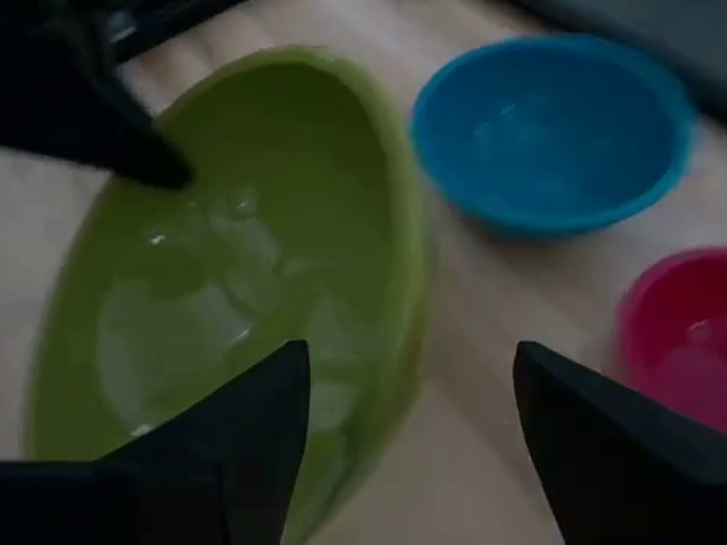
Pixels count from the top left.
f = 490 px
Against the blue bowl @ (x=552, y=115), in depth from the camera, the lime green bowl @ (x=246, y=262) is closer.
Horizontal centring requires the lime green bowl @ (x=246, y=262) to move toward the right.
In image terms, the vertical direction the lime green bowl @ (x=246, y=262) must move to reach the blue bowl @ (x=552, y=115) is up.
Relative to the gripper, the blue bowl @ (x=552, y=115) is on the right.
